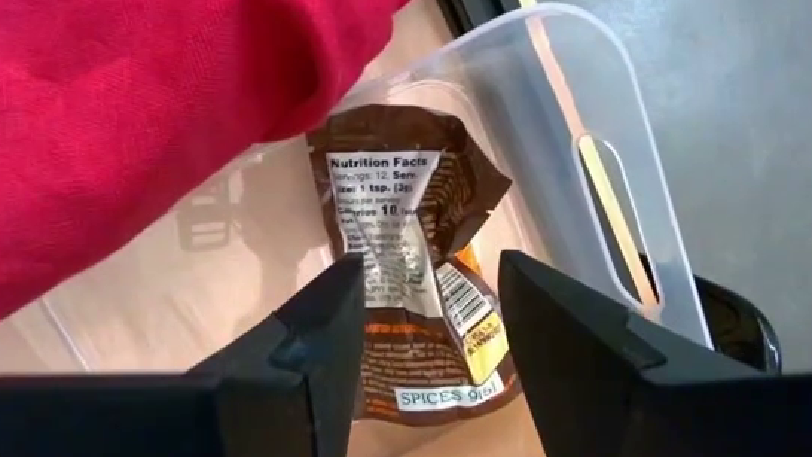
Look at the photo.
Measured left/right from the fingertips, the red cloth @ x=130, y=63 sits two inches left.
Counting only the direction the gripper points, the brown packet @ x=405, y=271 is ahead of the jaw tips by two inches.
In the wrist camera image, the vertical offset of the red cloth @ x=130, y=63 from the gripper's pointing line is two inches up.
